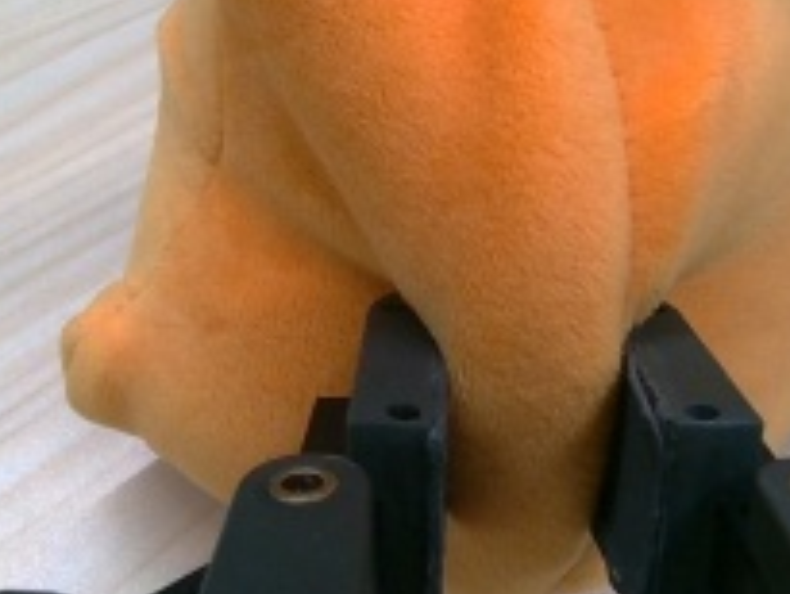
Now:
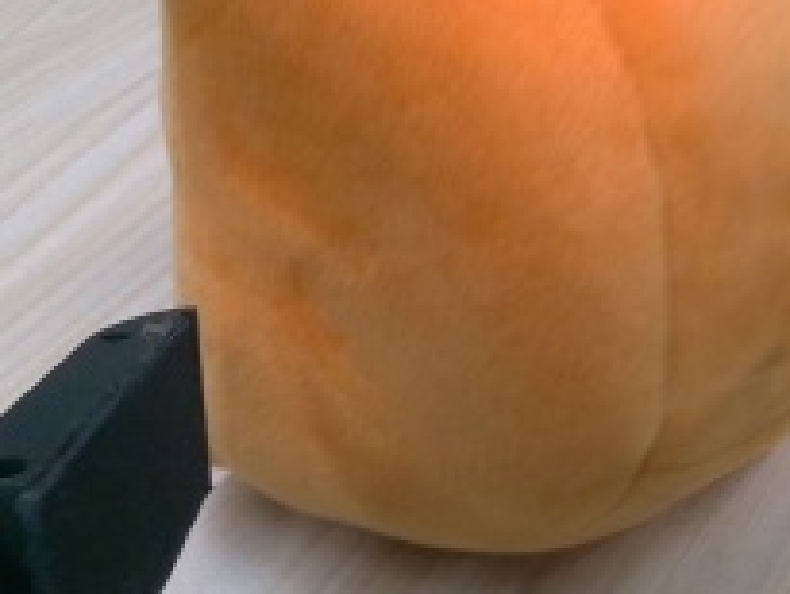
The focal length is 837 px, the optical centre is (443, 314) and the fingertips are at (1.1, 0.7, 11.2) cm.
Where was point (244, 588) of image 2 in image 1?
[117, 558]
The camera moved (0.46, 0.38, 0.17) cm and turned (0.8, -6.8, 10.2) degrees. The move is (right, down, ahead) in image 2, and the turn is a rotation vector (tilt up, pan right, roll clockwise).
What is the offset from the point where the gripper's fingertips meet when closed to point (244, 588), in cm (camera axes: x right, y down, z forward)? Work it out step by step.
Match in image 1: (117, 558)
Lens distortion: small
Without the rotation = (117, 558) rotated by (-0.8, 6.8, -10.2) degrees = (272, 606)
Parallax in x = 272 - 244 = 28 px
Pixels from centre = 272 - 443 = -171 px
Depth = (focal length * move right - pixels from centre * move ahead) / parallax = (837 * 0.46 - (-171) * 0.17) / 28 = (385.02 - (-29.07)) / 28 = 414.09 / 28 = 14.8 cm
Right of the camera = (x - centre x) * depth / focal length = (244 - 443) * 14.8 / 837 = -3.5 cm
Down from the camera = (y - centre y) * depth / focal length = (588 - 314) * 14.8 / 837 = 4.8 cm
From the fingertips = (right, down, depth) - fingertips = (-3.5, 4.8, 14.8) - (1.1, 0.7, 11.2) = (-4.6, 4.1, 3.6) cm
Between the fingers? no
